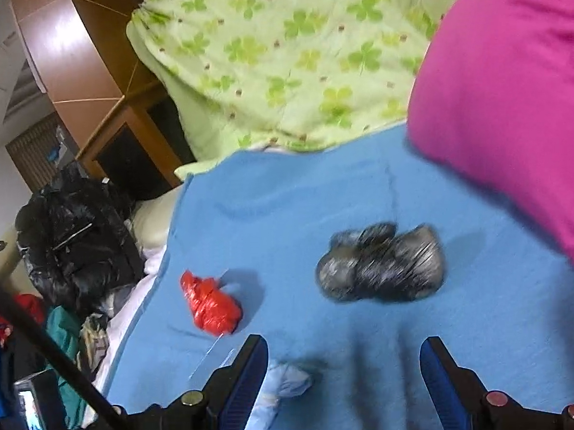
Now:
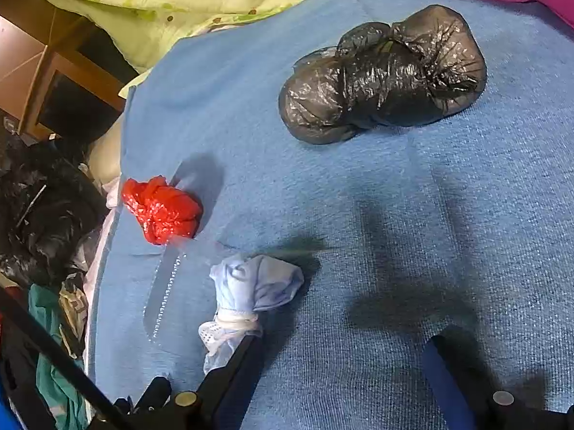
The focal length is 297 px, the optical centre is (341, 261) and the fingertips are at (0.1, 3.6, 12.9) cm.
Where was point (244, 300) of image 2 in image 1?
[274, 388]
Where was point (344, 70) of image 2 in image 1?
[360, 262]
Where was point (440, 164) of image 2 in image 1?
[403, 329]
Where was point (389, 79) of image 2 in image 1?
[384, 276]
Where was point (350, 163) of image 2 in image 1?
[352, 318]
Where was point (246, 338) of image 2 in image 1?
[269, 411]
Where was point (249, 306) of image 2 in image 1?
[276, 392]
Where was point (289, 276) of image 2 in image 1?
[304, 380]
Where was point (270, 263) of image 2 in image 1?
[293, 369]
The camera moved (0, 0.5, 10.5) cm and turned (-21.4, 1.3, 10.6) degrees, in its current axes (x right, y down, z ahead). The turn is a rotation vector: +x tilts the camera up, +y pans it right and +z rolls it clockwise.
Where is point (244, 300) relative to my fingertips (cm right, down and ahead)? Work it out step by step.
Match in image 1: (274, 388)
Lens distortion: significant, but it mostly cancels in the depth
Without the rotation = (274, 388) rotated by (21.4, -1.3, -10.6) degrees = (286, 281)
Disparity in x = 286 - 244 = 42 px
Pixels from centre = 286 - 341 = -55 px
Depth = (focal length · move right - pixels from centre · move ahead) / disparity = (297 · 0 - (-55) · 10.5) / 42 = (0 - (-577.5)) / 42 = 577.5 / 42 = 13.8 cm
Right of the camera ≈ -4.7 cm
Down from the camera ≈ 1.9 cm
From the fingertips = (right, down, depth) - fingertips = (-4.7, 1.9, 13.8) - (0.1, 3.6, 12.9) = (-4.8, -1.7, 0.9) cm
Between the fingers? maybe
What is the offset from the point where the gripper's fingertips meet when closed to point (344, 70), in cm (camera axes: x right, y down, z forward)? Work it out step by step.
Match in image 1: (360, 262)
Lens distortion: too large to triangulate
Depth ≈ 12.3 cm
Right of the camera ≈ 0.1 cm
Down from the camera ≈ -9.3 cm
From the fingertips = (right, down, depth) - fingertips = (0.1, -9.3, 12.3) - (0.1, 3.6, 12.9) = (0.0, -12.9, -0.6) cm
Between the fingers? no
